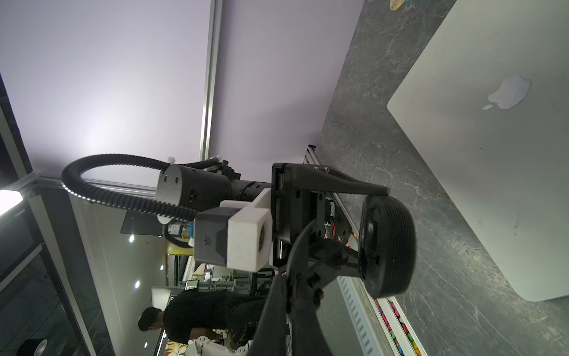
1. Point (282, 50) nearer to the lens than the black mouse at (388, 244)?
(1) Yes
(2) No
(2) No
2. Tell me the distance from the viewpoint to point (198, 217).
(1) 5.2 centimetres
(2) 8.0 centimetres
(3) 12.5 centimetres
(3) 12.5 centimetres
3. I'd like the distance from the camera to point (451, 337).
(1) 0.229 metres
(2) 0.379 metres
(1) 0.229 metres
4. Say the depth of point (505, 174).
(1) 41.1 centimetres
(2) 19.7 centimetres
(2) 19.7 centimetres
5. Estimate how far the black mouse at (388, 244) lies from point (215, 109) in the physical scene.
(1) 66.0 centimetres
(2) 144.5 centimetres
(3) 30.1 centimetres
(1) 66.0 centimetres
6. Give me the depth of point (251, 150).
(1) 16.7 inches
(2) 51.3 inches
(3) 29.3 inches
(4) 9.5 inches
(3) 29.3 inches
